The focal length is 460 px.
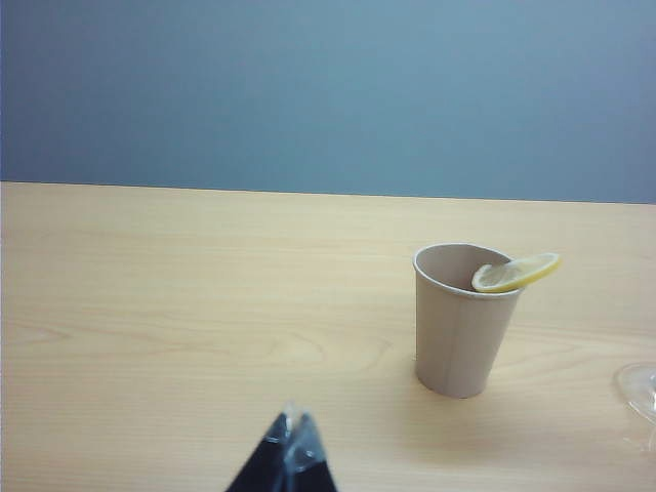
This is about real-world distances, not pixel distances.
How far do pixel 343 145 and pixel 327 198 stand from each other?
8.5 cm

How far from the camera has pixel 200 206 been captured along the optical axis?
66.2 cm

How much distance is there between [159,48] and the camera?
0.655 meters

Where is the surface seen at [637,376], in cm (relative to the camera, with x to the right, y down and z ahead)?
(23.3, 10.0, 36.2)

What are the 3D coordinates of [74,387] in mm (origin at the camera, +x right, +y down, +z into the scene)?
(-188, 101, 334)

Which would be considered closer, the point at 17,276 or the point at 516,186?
the point at 17,276

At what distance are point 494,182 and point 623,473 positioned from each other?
1.686ft

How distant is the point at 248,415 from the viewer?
1.036ft

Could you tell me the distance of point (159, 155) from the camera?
0.718 metres

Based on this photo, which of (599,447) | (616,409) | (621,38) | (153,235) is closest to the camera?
(599,447)

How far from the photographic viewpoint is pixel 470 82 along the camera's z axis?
67.2 cm

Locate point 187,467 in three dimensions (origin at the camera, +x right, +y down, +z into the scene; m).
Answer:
(-0.089, 0.131, 0.278)

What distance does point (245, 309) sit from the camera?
43.3 centimetres

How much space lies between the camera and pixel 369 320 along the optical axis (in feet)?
1.383

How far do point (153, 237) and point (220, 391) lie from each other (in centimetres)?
29.3

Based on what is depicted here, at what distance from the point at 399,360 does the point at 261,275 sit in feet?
0.608

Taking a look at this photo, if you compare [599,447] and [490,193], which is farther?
[490,193]

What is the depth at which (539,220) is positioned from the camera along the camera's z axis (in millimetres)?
653

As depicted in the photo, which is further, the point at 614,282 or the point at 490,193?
the point at 490,193

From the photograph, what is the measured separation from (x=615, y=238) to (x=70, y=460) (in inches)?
24.84

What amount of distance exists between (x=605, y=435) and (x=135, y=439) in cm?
30.5

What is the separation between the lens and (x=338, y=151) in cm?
71.5

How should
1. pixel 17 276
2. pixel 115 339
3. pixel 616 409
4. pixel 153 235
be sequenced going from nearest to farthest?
pixel 616 409 → pixel 115 339 → pixel 17 276 → pixel 153 235
